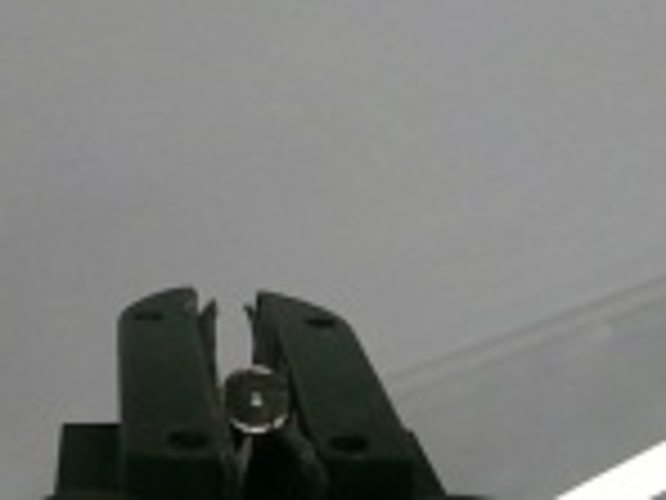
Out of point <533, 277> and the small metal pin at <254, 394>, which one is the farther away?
Point <533, 277>
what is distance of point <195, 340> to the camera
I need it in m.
Approximately 0.098 metres
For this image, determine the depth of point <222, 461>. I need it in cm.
Approximately 7.9 centimetres
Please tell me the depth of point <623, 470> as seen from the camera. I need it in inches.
Approximately 6.4 inches
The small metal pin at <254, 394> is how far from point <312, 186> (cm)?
Approximately 8.1 centimetres
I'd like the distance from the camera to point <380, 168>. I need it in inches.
Approximately 6.9 inches
